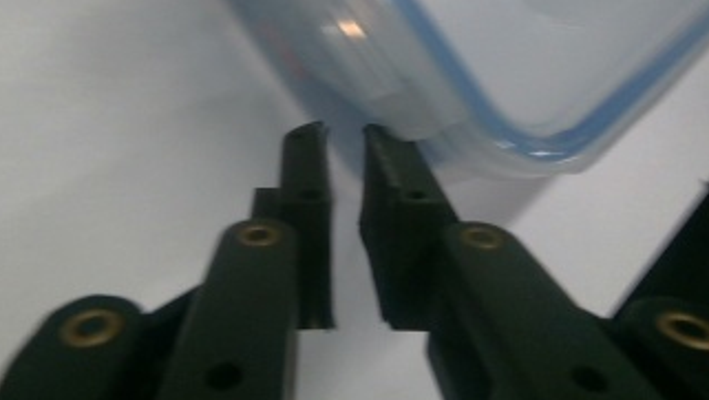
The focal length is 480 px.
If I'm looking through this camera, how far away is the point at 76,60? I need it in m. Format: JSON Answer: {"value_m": 0.123}
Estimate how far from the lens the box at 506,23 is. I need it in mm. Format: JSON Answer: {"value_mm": 186}
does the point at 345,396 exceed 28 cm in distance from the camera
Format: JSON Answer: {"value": false}
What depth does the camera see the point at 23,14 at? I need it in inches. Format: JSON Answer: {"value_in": 4.7}
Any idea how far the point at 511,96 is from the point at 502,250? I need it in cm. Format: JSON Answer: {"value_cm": 11.9}
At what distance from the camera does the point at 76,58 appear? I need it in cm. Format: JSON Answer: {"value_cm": 12.4}
